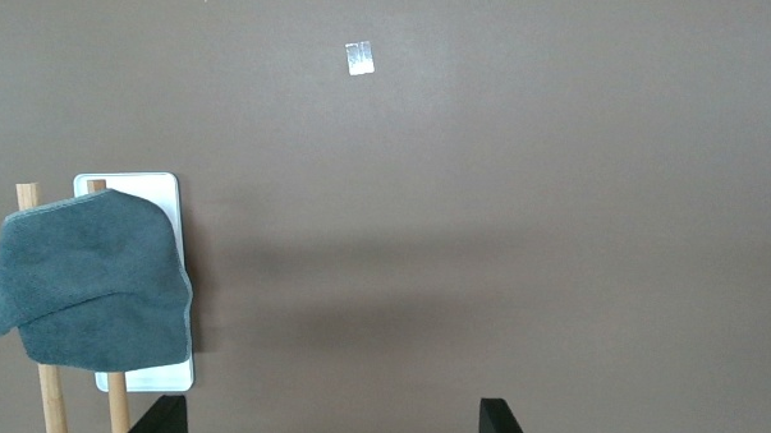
[request] Is the cloth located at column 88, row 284 located on the left relative to the gripper in this image?
[reply] Yes
[request] Which way is the small silver tape square from the fingertips, left or right, and how far (mm)? A rough figure will do. Answer in a sentence.
[reply] Seen from the wrist camera, the small silver tape square is offset from the fingertips by 4 mm right.
[request] In the hand cam, gripper up or down to aim squarely at the small silver tape square? Answer in a sentence.
[reply] For the fingers to point right at the small silver tape square, the wrist-cam view says move up.
